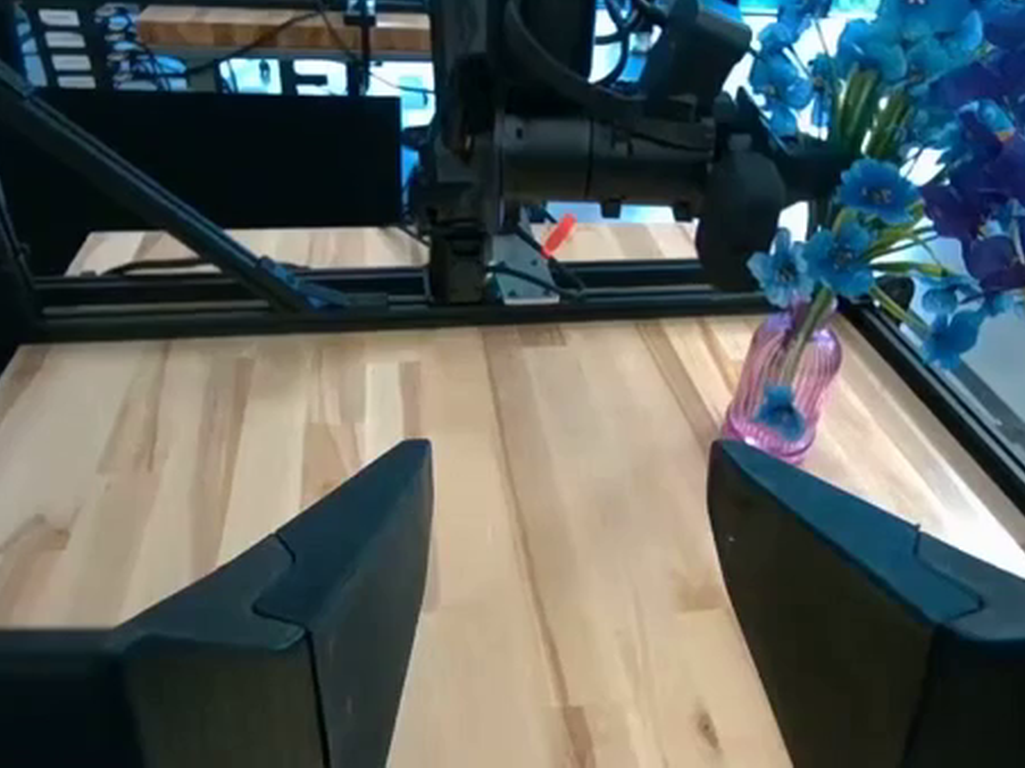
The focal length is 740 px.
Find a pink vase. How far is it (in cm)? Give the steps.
Location: (762, 371)
Edges: (744, 366), (823, 395)
Size in pixels = √((823 - 744)² + (395 - 366)²) = 84 px
Physical size ≈ 5.6 cm
Distance from the camera = focal length · physical size / size in pixels = 740 · 5.6 / 84 = 49.3 cm
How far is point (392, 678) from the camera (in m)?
0.08
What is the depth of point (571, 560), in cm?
45.7
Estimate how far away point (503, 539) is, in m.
0.47
